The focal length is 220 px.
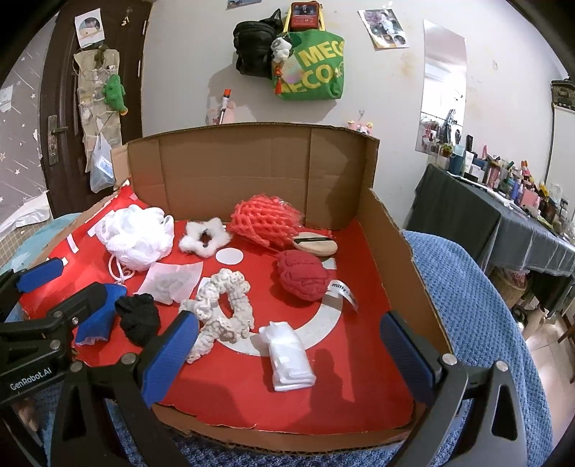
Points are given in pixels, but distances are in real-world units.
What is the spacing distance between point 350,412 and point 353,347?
5.4cm

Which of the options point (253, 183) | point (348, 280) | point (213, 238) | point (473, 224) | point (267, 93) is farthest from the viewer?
point (267, 93)

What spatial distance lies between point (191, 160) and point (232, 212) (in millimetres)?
95

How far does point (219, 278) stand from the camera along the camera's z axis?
0.158 m

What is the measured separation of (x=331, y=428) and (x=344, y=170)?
0.854 feet

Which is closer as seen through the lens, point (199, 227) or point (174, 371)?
point (174, 371)

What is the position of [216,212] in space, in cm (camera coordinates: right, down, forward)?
(-10.3, -5.3, 30.3)

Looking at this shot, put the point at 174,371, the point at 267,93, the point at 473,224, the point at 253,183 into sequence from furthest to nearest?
the point at 267,93
the point at 473,224
the point at 253,183
the point at 174,371

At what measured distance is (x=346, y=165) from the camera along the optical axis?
249 millimetres

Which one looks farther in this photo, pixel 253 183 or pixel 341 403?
pixel 253 183

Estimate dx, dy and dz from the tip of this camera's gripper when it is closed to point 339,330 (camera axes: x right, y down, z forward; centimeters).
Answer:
(4.1, 3.0, 3.9)

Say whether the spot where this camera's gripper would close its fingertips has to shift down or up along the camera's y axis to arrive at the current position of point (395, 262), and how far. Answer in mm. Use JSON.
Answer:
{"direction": "up", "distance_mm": 27}

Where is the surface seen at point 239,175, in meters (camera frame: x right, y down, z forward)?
(-0.064, -0.096, 0.271)

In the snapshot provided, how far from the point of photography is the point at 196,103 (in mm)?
1007

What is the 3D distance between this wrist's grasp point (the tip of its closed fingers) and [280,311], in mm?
58

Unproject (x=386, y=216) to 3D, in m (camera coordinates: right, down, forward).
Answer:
(0.086, -0.029, 0.179)

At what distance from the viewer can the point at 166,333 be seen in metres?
0.080

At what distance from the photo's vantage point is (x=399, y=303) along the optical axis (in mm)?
139

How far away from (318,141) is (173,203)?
22.7cm

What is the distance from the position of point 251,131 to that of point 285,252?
15.3 centimetres

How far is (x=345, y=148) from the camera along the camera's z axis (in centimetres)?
23.7

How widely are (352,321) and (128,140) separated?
5.146 ft

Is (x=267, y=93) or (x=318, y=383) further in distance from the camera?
(x=267, y=93)

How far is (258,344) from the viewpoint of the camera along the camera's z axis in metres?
0.154

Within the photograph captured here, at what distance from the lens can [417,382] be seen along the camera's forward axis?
0.203 ft

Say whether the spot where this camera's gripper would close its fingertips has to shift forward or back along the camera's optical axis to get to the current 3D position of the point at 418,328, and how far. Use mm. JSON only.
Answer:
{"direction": "back", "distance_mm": 23}

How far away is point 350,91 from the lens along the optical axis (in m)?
0.876
